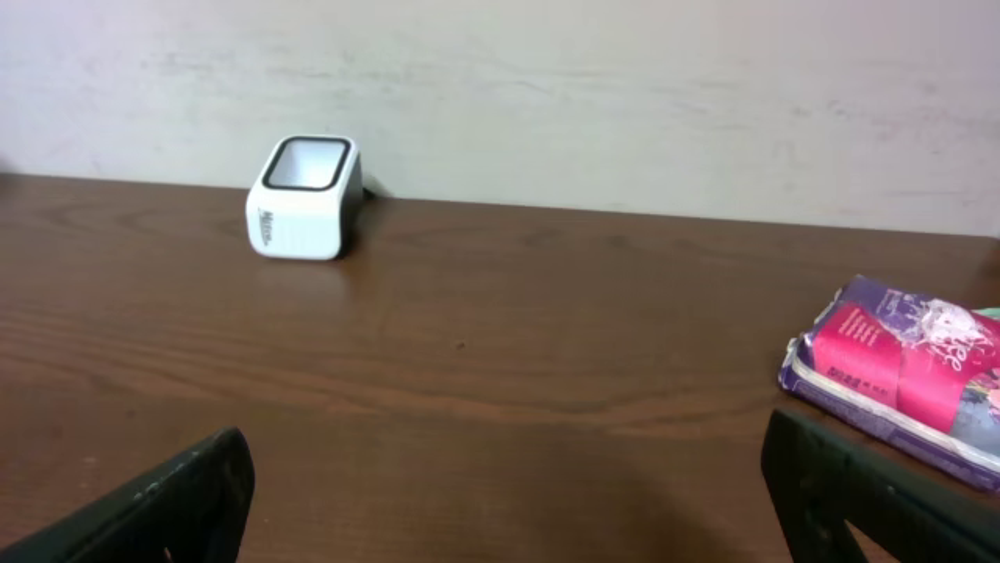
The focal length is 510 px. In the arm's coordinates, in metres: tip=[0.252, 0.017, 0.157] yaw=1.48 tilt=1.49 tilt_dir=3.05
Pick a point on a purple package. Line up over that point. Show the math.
Purple package: pixel (894, 360)
Going straight down, the gripper lands: below the image
Offset right in the image: about 0.247 m
Offset up in the image: about 0.182 m
Image right, in the arm's axes = (cos(yaw), sin(yaw)) = (cos(1.48), sin(1.48)) = (0.091, 0.996)
Image up, in the arm's axes = (-sin(yaw), cos(yaw)) = (-0.996, 0.091)
Move = offset right * image right + offset up * image up = 0.247 * (0.091, 0.996) + 0.182 * (-0.996, 0.091) = (-0.159, 0.263) m
New position = tip + move = (0.252, 0.017) + (-0.159, 0.263) = (0.093, 0.280) m
Distance to move = sqrt((-0.159)^2 + 0.263^2) = 0.307 m
Already lined up (within 0.02 m)? 0.307 >= 0.02, so no
